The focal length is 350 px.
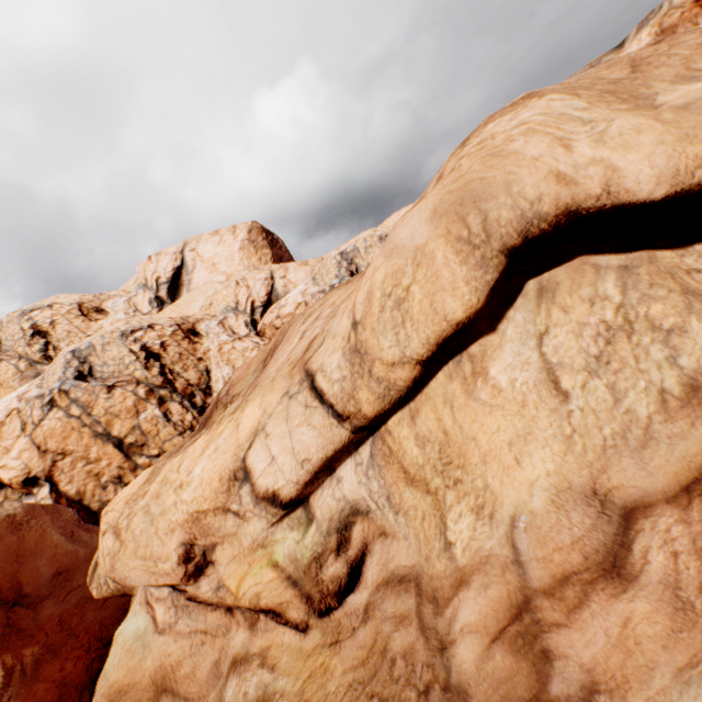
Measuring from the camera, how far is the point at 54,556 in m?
12.9

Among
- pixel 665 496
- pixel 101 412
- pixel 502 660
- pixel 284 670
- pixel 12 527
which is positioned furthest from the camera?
pixel 101 412

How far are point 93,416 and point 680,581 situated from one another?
121 ft

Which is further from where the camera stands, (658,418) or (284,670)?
(284,670)

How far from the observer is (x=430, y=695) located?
606 cm

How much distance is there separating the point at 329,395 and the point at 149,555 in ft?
17.3

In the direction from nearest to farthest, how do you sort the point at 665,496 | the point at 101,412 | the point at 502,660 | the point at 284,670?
the point at 665,496 < the point at 502,660 < the point at 284,670 < the point at 101,412

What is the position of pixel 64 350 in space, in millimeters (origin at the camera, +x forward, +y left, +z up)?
(33031, 26993, 52)

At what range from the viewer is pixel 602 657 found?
4551 millimetres

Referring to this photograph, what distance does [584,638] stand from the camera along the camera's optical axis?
4664 millimetres

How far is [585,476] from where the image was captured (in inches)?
208

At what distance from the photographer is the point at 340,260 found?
41719 millimetres

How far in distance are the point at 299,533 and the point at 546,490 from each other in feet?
15.2

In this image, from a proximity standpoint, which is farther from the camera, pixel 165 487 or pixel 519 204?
pixel 165 487

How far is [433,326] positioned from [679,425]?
376 cm

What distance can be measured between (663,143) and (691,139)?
333mm

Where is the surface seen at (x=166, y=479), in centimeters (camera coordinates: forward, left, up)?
(769, 405, -282)

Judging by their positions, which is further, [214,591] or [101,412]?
[101,412]

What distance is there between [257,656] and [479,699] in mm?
4743

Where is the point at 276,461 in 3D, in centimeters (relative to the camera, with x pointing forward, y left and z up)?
(717, 151, -225)

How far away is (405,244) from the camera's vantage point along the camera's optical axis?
22.1 feet

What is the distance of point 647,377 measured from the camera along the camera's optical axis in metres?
5.20

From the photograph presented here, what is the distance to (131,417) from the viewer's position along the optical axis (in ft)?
102
